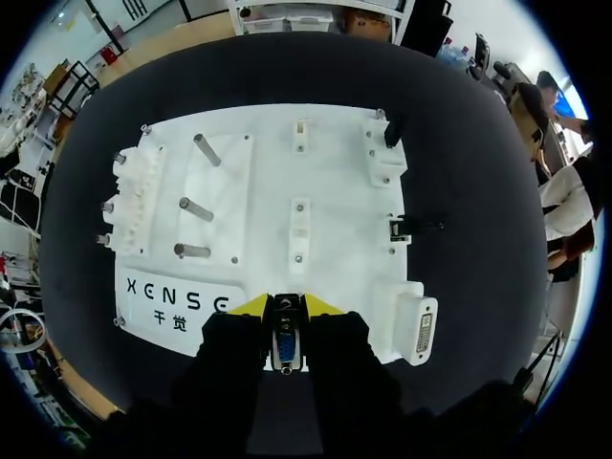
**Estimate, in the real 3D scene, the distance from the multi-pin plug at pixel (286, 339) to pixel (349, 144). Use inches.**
Approximately 6.6 inches.

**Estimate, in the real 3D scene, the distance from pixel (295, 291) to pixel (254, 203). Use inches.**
Approximately 3.1 inches.

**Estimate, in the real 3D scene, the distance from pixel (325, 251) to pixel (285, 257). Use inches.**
Approximately 1.3 inches.

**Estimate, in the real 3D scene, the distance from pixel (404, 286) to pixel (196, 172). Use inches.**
Approximately 7.8 inches.

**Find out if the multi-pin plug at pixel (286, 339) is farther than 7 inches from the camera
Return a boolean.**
False

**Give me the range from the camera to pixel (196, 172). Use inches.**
Approximately 6.7 inches.

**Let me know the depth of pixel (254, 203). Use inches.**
Approximately 6.6 inches.

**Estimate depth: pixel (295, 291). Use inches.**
Approximately 6.1 inches.

